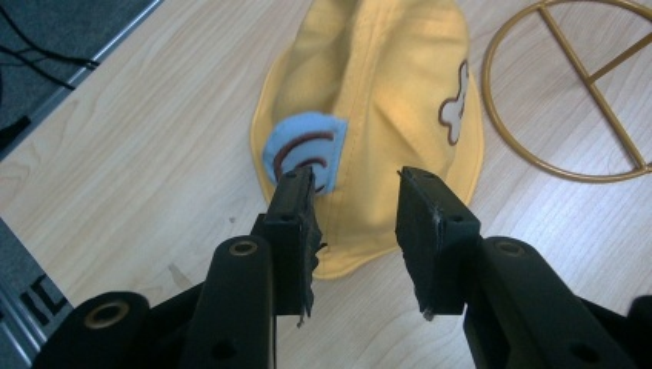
| camera range to point (229,237) | 274 mm |
| closer one (point (20,340), point (362,329)) | point (362,329) |
| Distance (point (352,183), point (20,340)) | 1205 mm |
| point (512,191) depth from viewpoint | 255 mm |
| point (282,303) camera range | 83 mm |
| camera depth of point (352,183) | 172 mm |
